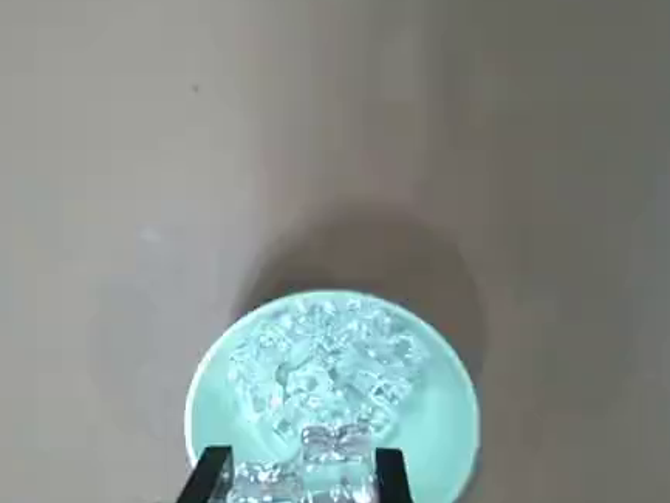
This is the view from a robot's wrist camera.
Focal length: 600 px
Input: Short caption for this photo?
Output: Gripper over a bowl of clear chunks
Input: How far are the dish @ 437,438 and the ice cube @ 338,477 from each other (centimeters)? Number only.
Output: 16.2
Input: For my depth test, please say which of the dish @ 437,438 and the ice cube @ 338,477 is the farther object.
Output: dish
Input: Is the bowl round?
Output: Yes, it's round
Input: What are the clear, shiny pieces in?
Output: A pale green bowl
